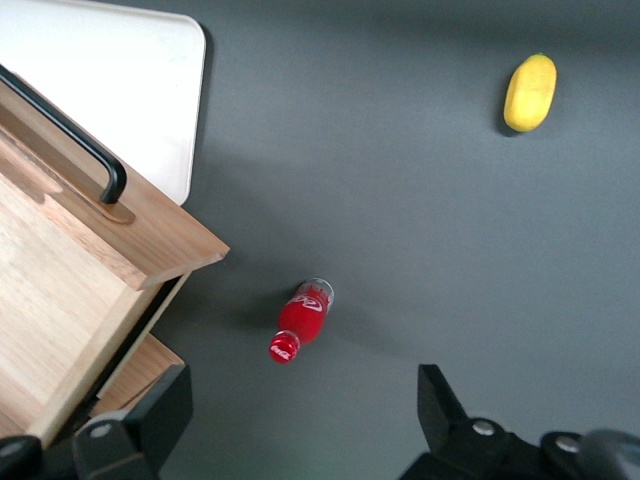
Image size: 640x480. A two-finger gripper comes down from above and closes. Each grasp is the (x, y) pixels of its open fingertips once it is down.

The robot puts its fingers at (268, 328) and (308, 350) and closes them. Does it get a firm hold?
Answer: Yes

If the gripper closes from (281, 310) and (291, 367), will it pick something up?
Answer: Yes

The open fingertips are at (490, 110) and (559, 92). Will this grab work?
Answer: Yes

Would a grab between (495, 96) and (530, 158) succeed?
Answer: No

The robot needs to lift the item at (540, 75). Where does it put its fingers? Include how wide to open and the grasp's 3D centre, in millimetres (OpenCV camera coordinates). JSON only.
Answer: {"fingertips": [[497, 91], [554, 99]], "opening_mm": 68, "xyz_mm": [249, -180, 474]}

